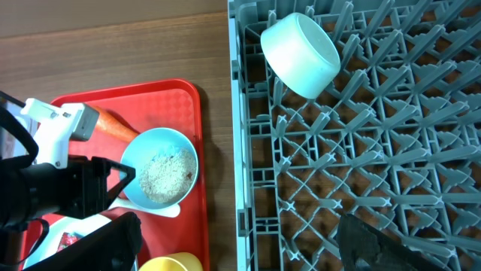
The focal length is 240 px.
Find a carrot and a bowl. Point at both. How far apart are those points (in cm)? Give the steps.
Carrot: at (109, 125), depth: about 39.8 cm
Bowl: at (155, 141), depth: about 38.4 cm
Gap across the image: about 8.6 cm
Depth gap = 39.8 - 38.4 = 1.4 cm
Straight-line distance = sqrt(gap across the image^2 + depth gap^2) = sqrt(8.6^2 + 1.4^2) = 8.7 cm
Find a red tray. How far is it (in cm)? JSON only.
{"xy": [159, 104], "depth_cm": 42.8}
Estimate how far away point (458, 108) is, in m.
0.29
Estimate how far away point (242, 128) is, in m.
0.32
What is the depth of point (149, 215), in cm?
38.1
